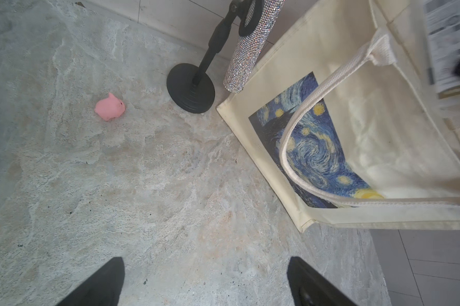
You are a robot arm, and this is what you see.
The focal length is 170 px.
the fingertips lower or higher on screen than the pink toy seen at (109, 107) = lower
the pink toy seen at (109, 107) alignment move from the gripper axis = left by 16.0 cm / up by 3.6 cm
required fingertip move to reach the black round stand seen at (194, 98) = left by 2.8 cm / up by 3.7 cm / forward by 33.2 cm
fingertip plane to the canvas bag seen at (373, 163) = 13.1 cm
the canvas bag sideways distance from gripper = right by 20.6 cm
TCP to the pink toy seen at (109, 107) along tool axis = 23.1 cm
